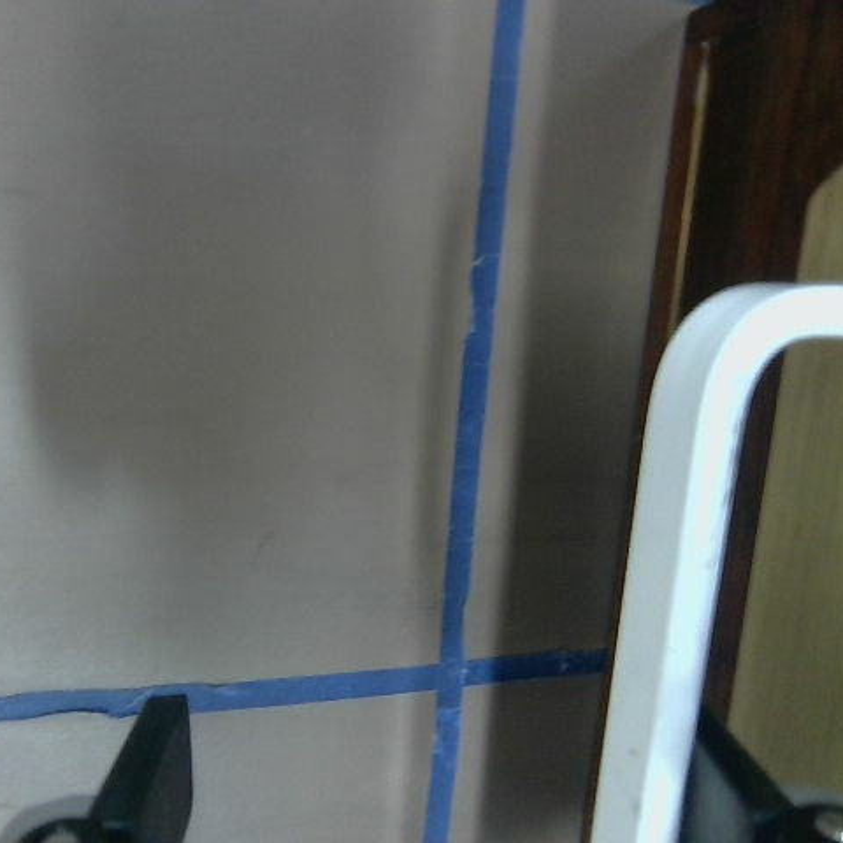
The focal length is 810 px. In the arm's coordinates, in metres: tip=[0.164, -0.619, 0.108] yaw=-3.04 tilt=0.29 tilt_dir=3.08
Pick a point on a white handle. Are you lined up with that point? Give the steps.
White handle: at (724, 343)
Spot straight below the gripper: (288, 546)
Offset right in the picture ≈ 0.057 m
Offset up in the picture ≈ 0.072 m
Picture right, in the arm's axes = (cos(yaw), sin(yaw)) = (cos(-3.04), sin(-3.04)) = (-0.995, -0.101)
Picture up, in the arm's axes = (-sin(yaw), cos(yaw)) = (0.101, -0.995)
Move = offset right × picture right + offset up × picture up = 0.057 × (-0.995, -0.101) + 0.072 × (0.101, -0.995) = (-0.049, -0.077) m
Goal = tip + move = (0.164, -0.619) + (-0.049, -0.077) = (0.115, -0.696) m
Length of the move = √((-0.049)² + (-0.077)²) = 0.091 m
Lined up (within 0.02 m)? 0.091 ≥ 0.02, so no
